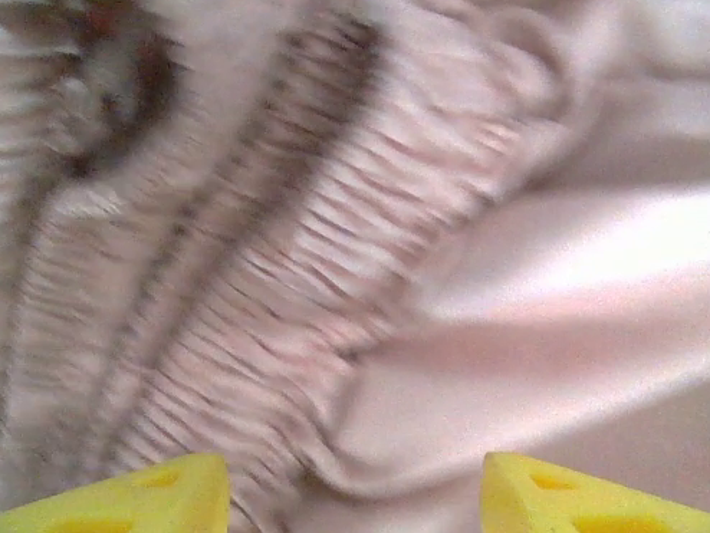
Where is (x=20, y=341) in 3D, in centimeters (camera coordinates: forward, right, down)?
(12.9, -7.8, 1.7)

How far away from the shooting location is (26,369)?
0.13 m

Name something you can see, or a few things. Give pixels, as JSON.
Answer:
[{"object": "gathered waistband", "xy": [311, 286]}]

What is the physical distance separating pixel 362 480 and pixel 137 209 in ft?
0.29

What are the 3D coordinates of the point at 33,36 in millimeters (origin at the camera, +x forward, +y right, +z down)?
(120, -69, -50)

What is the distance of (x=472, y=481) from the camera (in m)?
0.15

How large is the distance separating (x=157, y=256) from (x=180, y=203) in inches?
0.55

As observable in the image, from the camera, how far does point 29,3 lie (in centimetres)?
11.9

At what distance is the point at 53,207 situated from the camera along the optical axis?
12.6 centimetres

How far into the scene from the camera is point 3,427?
5.13 inches

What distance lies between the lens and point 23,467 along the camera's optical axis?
133 millimetres

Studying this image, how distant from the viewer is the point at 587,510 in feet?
0.23

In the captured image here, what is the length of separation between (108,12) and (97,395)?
0.291 ft

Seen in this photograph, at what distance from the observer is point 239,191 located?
134 mm
